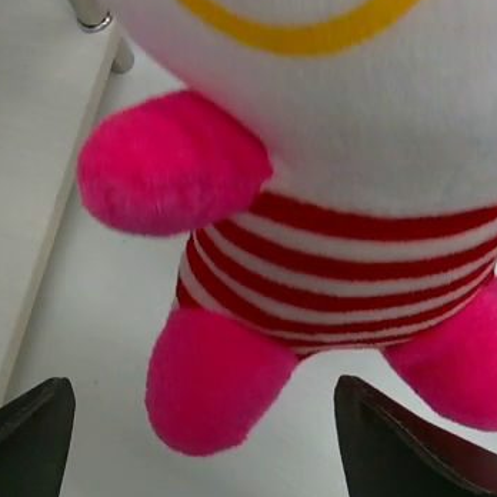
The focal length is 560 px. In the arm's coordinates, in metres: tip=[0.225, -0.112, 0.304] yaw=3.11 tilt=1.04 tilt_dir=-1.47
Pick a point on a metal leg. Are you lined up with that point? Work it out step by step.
Metal leg: pixel (94, 19)
Going straight down, the gripper lands at: (202, 392)
Offset right in the image: about -0.130 m
Offset up in the image: about 0.285 m
Image right, in the arm's axes = (cos(yaw), sin(yaw)) = (cos(3.11), sin(3.11)) = (-1.000, 0.032)
Image up, in the arm's axes = (-sin(yaw), cos(yaw)) = (-0.032, -1.000)
Move = offset right * image right + offset up * image up = -0.130 * (-1.000, 0.032) + 0.285 * (-0.032, -1.000) = (0.121, -0.289) m
New position = tip + move = (0.225, -0.112) + (0.121, -0.289) = (0.346, -0.401) m
Distance to move = sqrt(0.121^2 + (-0.289)^2) = 0.313 m
Lined up (within 0.02 m)? 0.313 >= 0.02, so no
